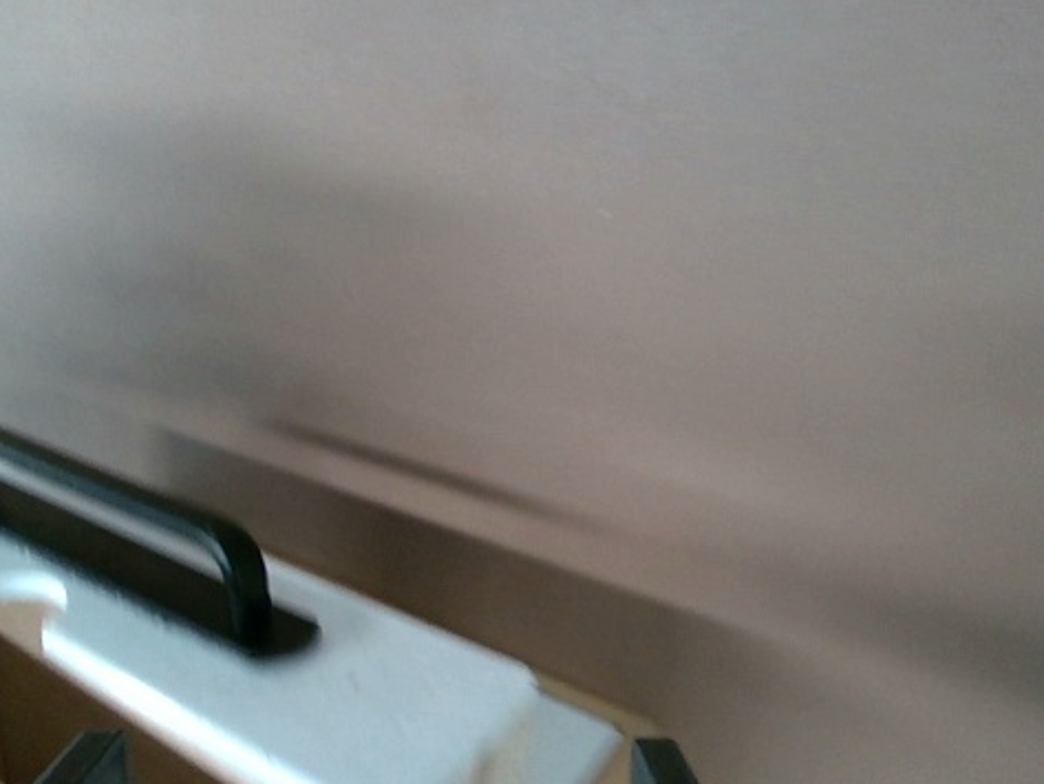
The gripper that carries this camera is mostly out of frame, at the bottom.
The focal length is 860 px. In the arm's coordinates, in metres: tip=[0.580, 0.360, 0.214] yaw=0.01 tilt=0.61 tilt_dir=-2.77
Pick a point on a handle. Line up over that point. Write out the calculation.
Handle: at (212, 533)
Where the gripper would land: (706, 453)
Error right in the image ≈ -0.107 m
Error up in the image ≈ 0.000 m
Image right, in the arm's axes = (cos(yaw), sin(yaw)) = (cos(0.01), sin(0.01)) = (1.000, 0.010)
Image up, in the arm's axes = (-sin(yaw), cos(yaw)) = (-0.010, 1.000)
Move = error right × image right + error up × image up = -0.107 × (1.000, 0.010) + 0.000 × (-0.010, 1.000) = (-0.107, -0.001) m
Goal = tip + move = (0.580, 0.360) + (-0.107, -0.001) = (0.473, 0.359) m
Length of the move = √((-0.107)² + (-0.001)²) = 0.107 m
Lined up before the move (within 0.02 m)? 0.107 ≥ 0.02, so no
